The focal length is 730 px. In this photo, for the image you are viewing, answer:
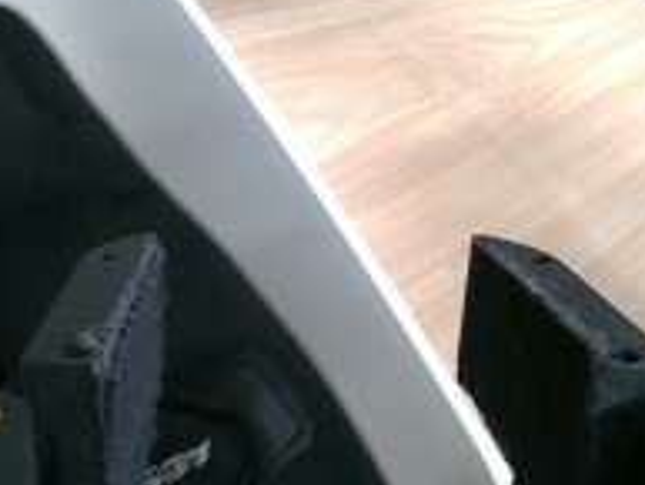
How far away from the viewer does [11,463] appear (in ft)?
0.189

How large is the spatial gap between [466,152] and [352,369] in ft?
0.728

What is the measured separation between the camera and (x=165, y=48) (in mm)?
224

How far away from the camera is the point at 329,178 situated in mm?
344

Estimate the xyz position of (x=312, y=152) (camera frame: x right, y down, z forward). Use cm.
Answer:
(-0.6, -4.3, 34.7)

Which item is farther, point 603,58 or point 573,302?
point 603,58

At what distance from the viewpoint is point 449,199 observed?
0.378m

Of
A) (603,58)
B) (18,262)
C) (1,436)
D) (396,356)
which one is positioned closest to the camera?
(1,436)

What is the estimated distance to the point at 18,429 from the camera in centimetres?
6.2

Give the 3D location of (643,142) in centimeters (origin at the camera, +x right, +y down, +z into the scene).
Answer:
(20.6, -6.5, 49.2)

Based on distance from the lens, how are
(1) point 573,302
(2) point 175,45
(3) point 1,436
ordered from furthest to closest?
(2) point 175,45 > (1) point 573,302 > (3) point 1,436

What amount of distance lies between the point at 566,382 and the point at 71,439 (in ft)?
0.171

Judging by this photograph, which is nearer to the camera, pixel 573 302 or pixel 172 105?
pixel 573 302

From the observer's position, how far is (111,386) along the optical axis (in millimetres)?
73

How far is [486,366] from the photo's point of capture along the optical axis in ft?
0.326

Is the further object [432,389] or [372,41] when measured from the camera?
[372,41]

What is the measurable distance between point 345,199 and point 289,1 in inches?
4.85

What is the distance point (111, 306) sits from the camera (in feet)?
0.266

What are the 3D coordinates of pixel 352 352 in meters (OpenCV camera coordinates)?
(0.008, 0.031, 0.207)

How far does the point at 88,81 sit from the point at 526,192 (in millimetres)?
250

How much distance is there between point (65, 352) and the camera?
72 mm

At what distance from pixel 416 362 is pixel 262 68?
0.689ft

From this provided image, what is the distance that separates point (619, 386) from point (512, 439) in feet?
0.068
